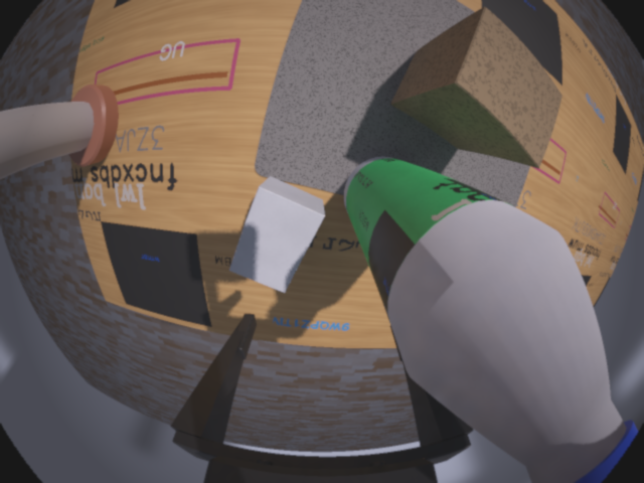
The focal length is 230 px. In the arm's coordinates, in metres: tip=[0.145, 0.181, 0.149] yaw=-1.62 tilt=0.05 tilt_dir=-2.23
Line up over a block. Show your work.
Block: pixel (277, 233)
Where the gripper would land: (319, 247)
Gap right in the image: about -0.031 m
Gap up in the image: about 0.034 m
Image right, in the arm's axes = (cos(yaw), sin(yaw)) = (cos(-1.62), sin(-1.62)) = (-0.049, -0.999)
Image up, in the arm's axes = (-sin(yaw), cos(yaw)) = (0.999, -0.049)
Move = gap right * image right + gap up * image up = -0.031 * (-0.049, -0.999) + 0.034 * (0.999, -0.049) = (0.035, 0.029) m
New position = tip + move = (0.145, 0.181) + (0.035, 0.029) = (0.180, 0.210) m
Length of the move = sqrt(0.035^2 + 0.029^2) = 0.045 m
Already lined up (within 0.02 m)? 0.045 >= 0.02, so no
